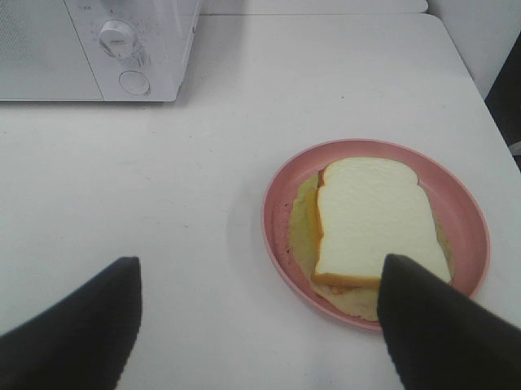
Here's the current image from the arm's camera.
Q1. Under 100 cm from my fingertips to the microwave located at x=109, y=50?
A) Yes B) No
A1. A)

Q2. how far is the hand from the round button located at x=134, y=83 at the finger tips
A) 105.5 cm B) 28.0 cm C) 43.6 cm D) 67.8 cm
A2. C)

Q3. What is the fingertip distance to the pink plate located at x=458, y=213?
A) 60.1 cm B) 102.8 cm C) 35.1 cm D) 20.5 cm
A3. C)

